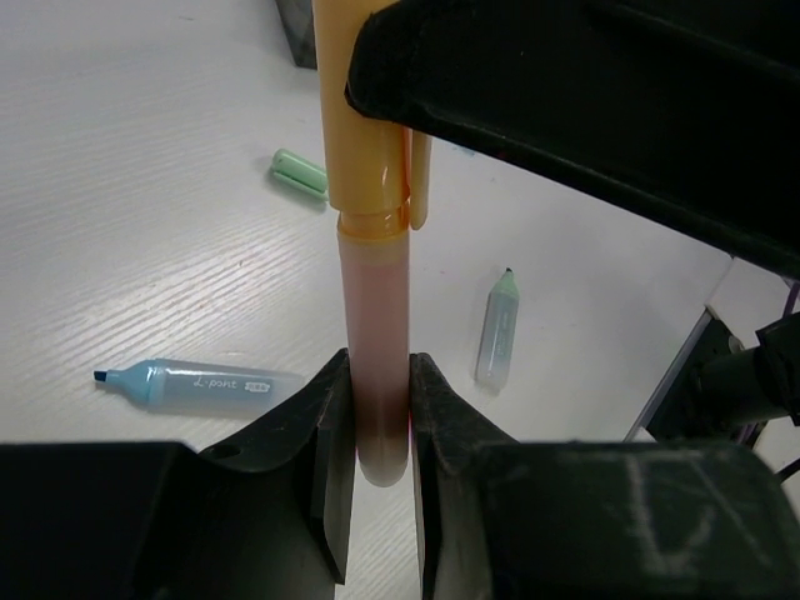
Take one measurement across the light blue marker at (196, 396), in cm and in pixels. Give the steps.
Real span ≈ 2.7 cm
Opposite edges: (194, 414), (200, 364)
Span in the image = √((200 - 194)² + (414 - 364)²) = 50 px
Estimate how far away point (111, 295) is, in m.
0.256
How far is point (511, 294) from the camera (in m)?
0.380
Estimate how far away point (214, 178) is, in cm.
31.1
